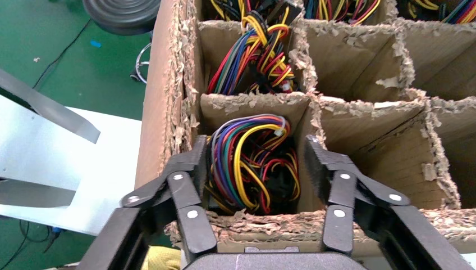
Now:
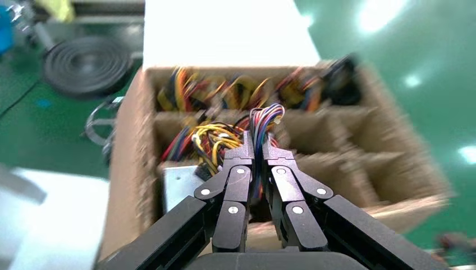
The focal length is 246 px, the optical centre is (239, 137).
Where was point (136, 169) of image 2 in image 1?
[170, 100]
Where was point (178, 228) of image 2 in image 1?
on the gripper
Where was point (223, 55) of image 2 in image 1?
out of view
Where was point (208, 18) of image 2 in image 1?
out of view
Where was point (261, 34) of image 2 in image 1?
out of view
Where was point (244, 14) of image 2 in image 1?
out of view
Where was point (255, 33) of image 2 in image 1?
out of view
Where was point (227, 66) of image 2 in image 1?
out of view
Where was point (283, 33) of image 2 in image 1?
out of view
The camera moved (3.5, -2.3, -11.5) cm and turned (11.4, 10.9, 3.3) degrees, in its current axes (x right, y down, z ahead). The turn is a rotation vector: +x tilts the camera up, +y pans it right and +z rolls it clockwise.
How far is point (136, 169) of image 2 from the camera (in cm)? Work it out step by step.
Match in image 1: (170, 100)
Lens distortion: small
Corrected for the turn = (170, 100) rotated by (-11.4, -10.9, -3.3) degrees = (116, 154)
Disparity in x = 116 - 136 = -20 px
Pixels from centre = 116 - 239 = -123 px
Depth = (focal length * move right - pixels from centre * move ahead) / disparity = (246 * 3.5 - (-123) * (-11.5)) / (-20) = (861 - 1414.5) / (-20) = -553.5 / (-20) = 27.7 cm
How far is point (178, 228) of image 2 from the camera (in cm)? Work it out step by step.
Match in image 1: it moves with the camera, so can't triangulate
Depth by eye ~ 8.3 cm
